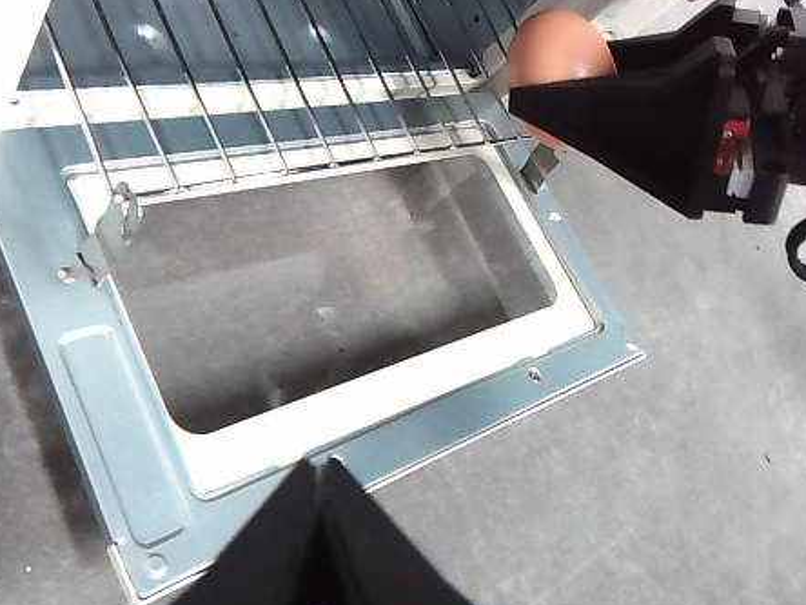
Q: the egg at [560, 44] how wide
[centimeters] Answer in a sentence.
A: The estimated width of the egg at [560, 44] is 3.8 centimeters.
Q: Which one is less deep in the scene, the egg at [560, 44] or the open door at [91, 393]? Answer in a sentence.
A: The nearer to the camera, of the egg at [560, 44] and the open door at [91, 393], is the open door.
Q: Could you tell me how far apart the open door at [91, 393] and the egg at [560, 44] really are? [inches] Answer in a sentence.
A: The estimated distance from the egg at [560, 44] to the open door at [91, 393] is 8.9 inches.
